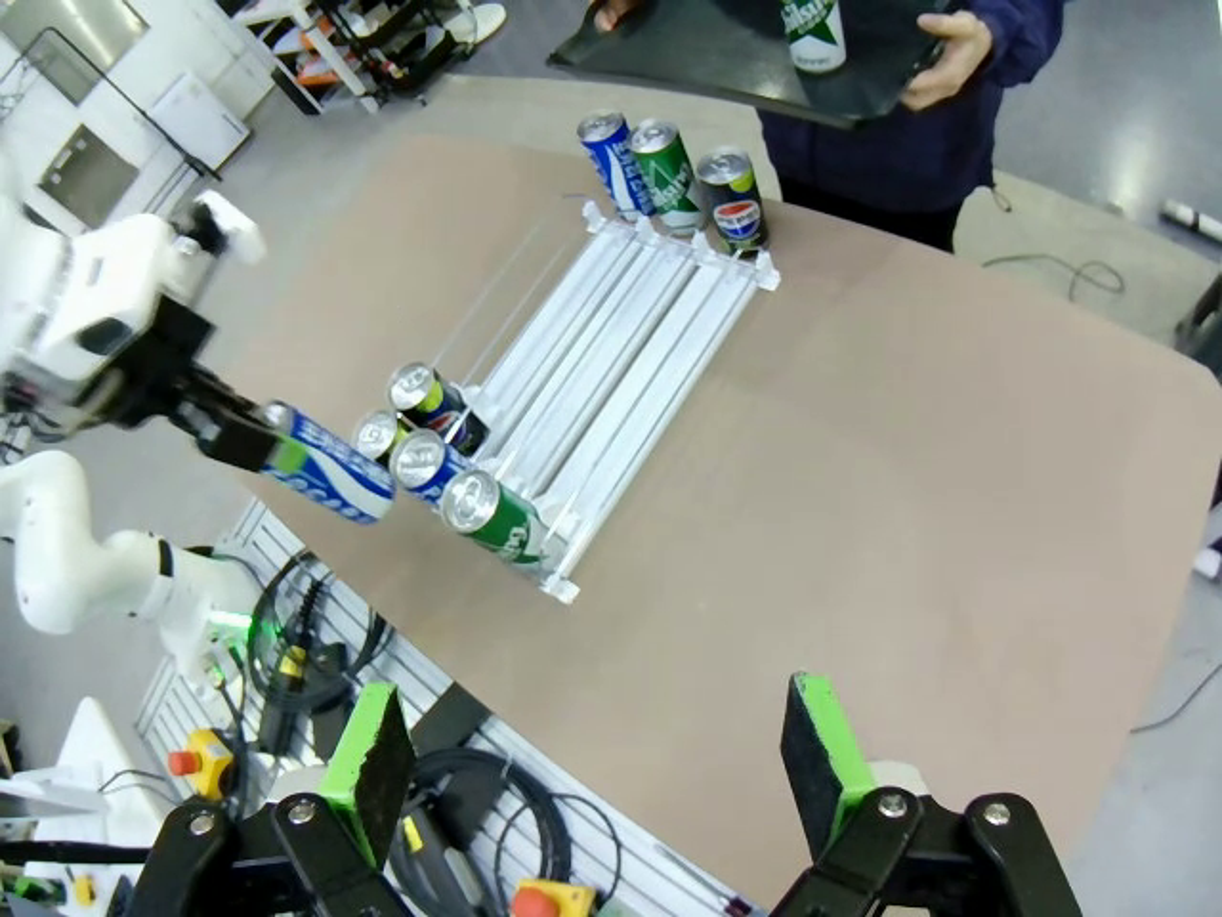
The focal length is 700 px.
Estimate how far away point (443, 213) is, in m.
0.90
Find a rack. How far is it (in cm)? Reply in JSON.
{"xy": [579, 400], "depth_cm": 68.5}
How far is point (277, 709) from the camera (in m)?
0.82
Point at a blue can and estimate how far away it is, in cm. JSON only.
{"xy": [604, 128], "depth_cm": 64.7}
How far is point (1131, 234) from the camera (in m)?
1.40
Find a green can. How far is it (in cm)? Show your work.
Pixel: (482, 507)
Endpoints: (481, 543), (512, 491)
Size in the image = √((512 − 481)² + (543 − 491)²) = 61 px
Physical size ≈ 4.7 cm
Depth = focal length × physical size ÷ size in the image = 700 × 4.7 ÷ 61 = 53.9 cm
